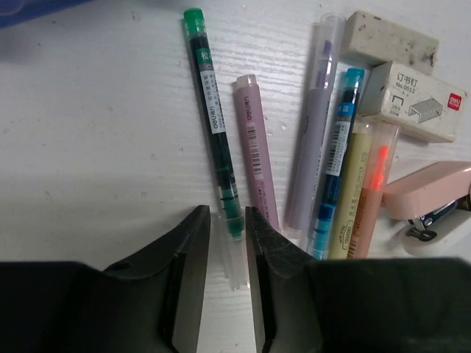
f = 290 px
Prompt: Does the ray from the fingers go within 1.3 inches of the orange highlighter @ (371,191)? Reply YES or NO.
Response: NO

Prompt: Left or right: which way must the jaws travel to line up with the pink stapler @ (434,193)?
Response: right

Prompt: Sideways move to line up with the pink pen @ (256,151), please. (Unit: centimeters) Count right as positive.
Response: +1.6

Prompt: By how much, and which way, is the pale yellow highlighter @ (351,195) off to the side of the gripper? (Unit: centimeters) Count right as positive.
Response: +7.0

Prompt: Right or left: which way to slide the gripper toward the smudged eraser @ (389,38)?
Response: right

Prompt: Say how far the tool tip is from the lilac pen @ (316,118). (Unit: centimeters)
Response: 6.8

